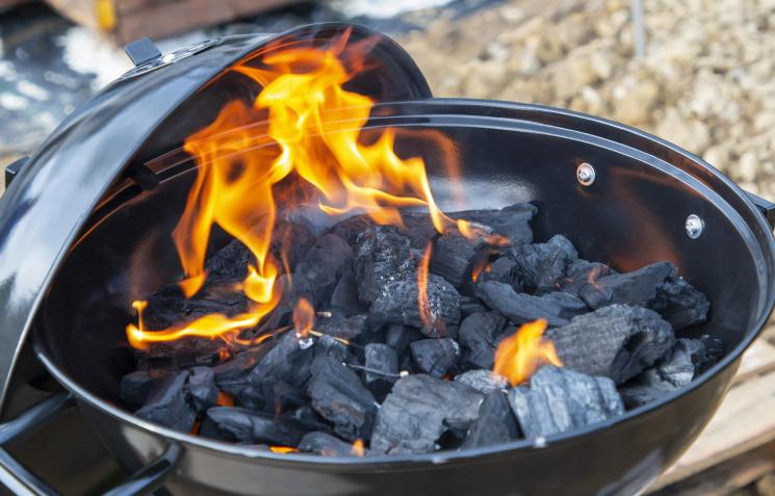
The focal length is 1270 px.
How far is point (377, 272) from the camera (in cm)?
83.1
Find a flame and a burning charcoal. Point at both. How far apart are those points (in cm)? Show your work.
Flame: pixel (285, 155), depth ≈ 90.7 cm
Burning charcoal: pixel (613, 341), depth ≈ 74.4 cm
Offset across the image ≈ 23.7 cm
Depth offset = 90.7 − 74.4 = 16.3 cm
Straight-line distance = √(offset across the image² + depth offset²) = √(23.7² + 16.3²) = 28.8 cm
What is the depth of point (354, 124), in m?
0.904
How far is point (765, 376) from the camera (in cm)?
100.4
